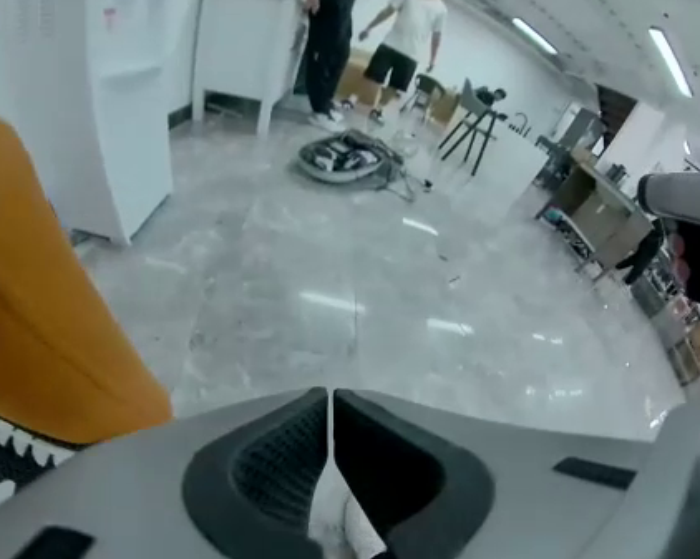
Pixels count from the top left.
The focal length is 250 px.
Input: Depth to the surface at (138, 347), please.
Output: approx. 17.2 inches
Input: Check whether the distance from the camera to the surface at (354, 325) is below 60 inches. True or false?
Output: true
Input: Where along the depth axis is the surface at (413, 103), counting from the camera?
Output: approx. 129.4 inches
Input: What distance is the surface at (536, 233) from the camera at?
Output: approx. 75.7 inches
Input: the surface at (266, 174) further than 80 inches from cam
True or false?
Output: false
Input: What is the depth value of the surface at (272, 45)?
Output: approx. 36.2 inches
